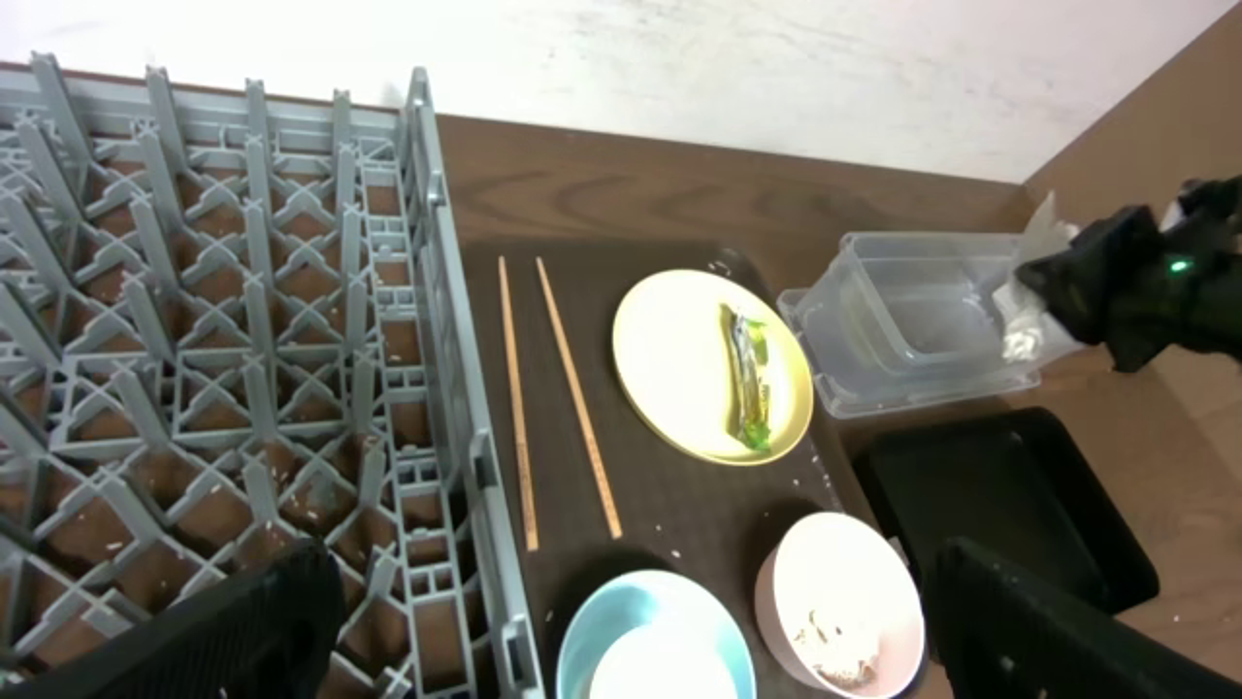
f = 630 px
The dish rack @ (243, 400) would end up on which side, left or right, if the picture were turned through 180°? right
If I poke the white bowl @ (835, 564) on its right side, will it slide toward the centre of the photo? yes
